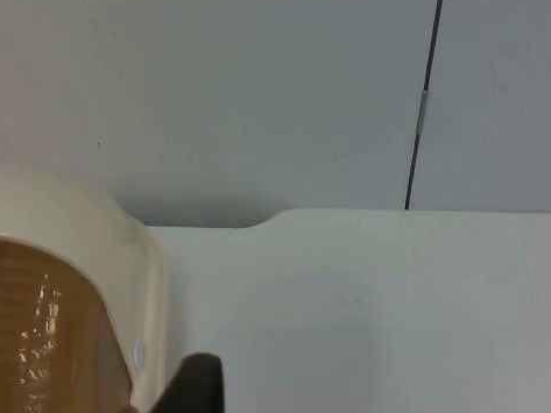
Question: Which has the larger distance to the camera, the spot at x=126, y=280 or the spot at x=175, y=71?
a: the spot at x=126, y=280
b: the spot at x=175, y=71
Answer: b

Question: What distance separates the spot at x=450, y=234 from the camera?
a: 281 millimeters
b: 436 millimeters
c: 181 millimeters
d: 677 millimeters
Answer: d

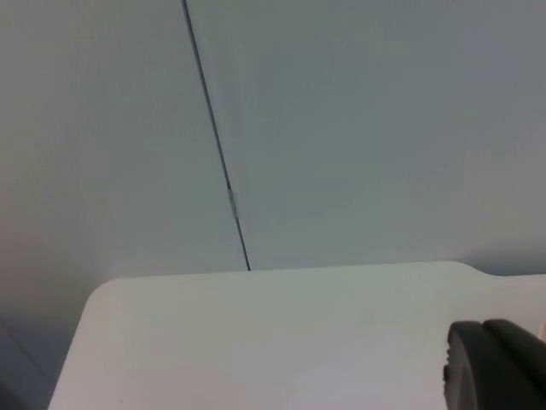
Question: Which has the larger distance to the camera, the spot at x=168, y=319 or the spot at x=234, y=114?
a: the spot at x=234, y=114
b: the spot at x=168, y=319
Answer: b

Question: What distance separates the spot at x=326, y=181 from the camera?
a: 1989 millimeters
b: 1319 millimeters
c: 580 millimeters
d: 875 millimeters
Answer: c

